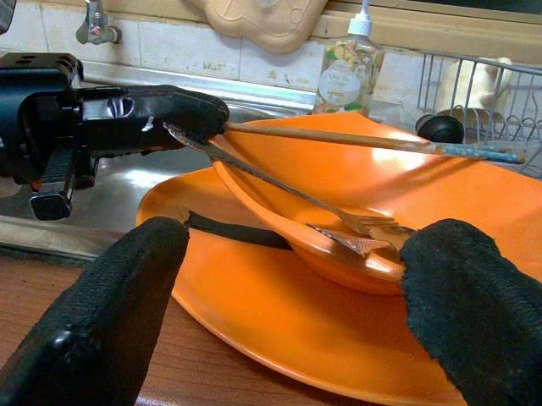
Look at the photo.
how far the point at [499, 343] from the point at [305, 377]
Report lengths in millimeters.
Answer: 79mm
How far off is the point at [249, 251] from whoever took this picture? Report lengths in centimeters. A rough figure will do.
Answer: 20cm
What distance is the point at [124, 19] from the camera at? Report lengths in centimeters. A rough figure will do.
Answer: 61cm
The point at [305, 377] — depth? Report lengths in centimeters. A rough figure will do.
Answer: 12cm
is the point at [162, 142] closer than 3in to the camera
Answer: nope
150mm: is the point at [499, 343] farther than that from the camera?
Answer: nope
